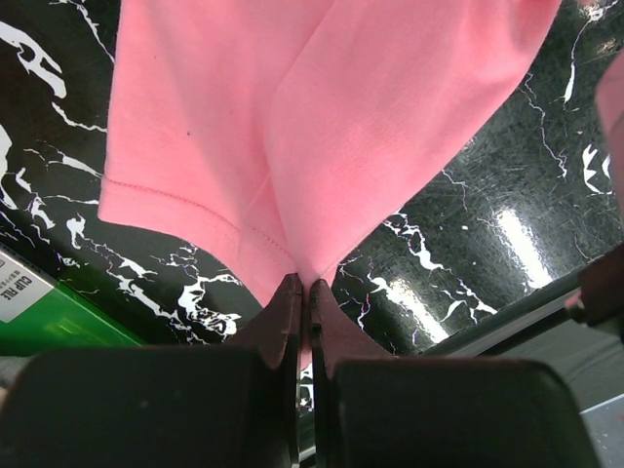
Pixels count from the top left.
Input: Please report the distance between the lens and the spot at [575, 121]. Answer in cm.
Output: Close to 20.3 cm.
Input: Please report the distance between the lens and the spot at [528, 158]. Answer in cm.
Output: Close to 21.2 cm.
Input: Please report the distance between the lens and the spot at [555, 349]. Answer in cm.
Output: Close to 29.8 cm.
